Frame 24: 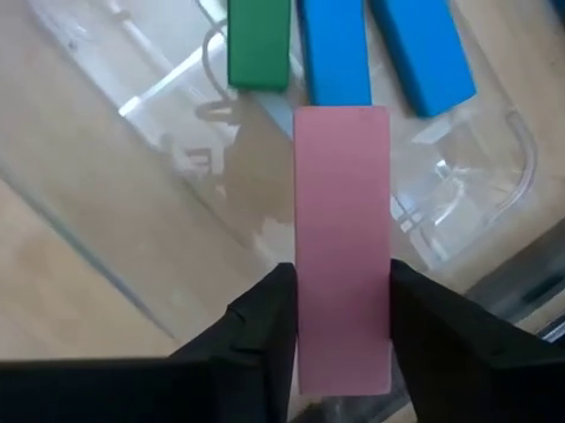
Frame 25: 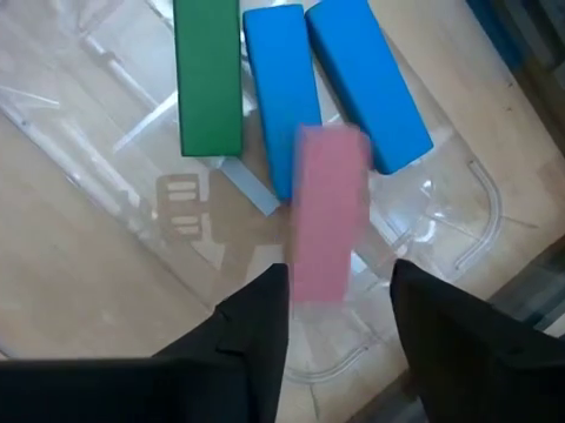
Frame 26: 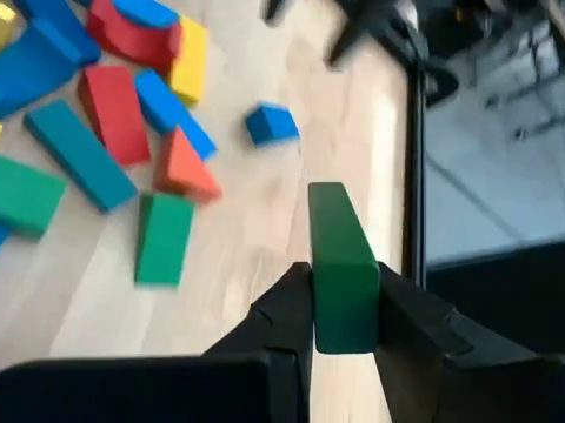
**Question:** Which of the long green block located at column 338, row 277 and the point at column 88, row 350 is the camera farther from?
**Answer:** point at column 88, row 350

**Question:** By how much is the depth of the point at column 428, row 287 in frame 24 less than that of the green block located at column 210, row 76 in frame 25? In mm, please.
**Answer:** 62

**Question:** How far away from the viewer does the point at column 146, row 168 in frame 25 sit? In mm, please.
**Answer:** 171

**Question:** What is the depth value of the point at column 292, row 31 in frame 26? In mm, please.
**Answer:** 429

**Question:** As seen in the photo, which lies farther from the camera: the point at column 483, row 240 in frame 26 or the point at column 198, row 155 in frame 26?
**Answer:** point at column 483, row 240 in frame 26

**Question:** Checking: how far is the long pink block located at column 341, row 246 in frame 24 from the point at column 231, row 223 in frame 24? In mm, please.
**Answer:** 99

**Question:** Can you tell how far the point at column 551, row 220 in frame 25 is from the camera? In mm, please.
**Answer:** 190

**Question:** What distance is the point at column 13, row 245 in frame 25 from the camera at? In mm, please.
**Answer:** 172

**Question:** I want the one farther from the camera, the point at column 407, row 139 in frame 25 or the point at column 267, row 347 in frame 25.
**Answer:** point at column 407, row 139 in frame 25

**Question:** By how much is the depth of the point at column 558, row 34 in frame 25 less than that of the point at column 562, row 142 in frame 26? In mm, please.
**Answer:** 3180

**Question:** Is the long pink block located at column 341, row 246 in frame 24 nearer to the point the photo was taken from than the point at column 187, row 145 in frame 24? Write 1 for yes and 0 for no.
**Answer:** 1

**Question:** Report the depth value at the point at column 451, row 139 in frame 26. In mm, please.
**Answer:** 2562

